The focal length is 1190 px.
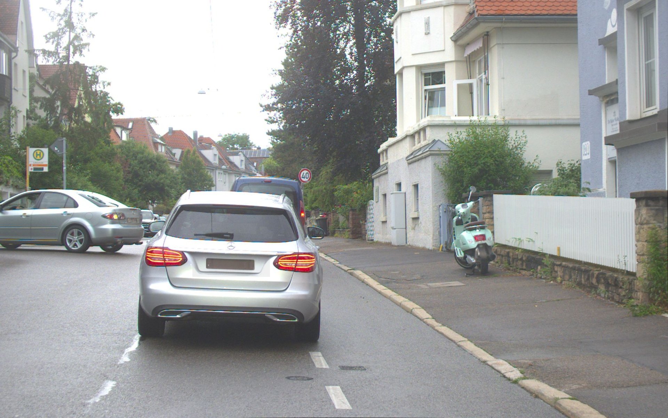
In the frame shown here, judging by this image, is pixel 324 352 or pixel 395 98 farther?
pixel 395 98

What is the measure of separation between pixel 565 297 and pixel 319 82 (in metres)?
25.0

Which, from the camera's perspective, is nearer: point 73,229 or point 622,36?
point 622,36

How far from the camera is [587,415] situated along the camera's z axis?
7.79 meters

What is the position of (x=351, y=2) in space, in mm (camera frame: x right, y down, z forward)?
(678, -6841, 40696)

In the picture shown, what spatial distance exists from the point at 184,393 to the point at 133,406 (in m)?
0.68

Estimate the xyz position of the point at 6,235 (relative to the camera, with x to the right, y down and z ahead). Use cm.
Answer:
(-736, 70, 2700)

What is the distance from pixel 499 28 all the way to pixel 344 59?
15.7 meters

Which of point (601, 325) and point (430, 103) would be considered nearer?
point (601, 325)

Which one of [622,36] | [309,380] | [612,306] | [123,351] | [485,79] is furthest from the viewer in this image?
[485,79]

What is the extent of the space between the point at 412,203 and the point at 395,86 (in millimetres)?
10244

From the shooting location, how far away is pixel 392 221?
36.7 metres

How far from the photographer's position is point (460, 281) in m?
19.1

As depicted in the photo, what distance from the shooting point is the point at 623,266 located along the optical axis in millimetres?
15196

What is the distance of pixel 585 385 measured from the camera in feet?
30.0

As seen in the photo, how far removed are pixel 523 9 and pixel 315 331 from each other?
19.1 metres

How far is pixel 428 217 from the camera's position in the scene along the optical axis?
29.8m

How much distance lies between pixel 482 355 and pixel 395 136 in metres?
28.5

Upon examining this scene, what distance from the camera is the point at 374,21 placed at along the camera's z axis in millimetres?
40115

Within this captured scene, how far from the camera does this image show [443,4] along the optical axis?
104 feet

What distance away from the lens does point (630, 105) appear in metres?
20.5

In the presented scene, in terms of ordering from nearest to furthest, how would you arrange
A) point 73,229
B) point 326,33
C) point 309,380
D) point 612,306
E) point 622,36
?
point 309,380, point 612,306, point 622,36, point 73,229, point 326,33

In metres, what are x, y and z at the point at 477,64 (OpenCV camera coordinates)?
(3.84, -3.67, 31.44)
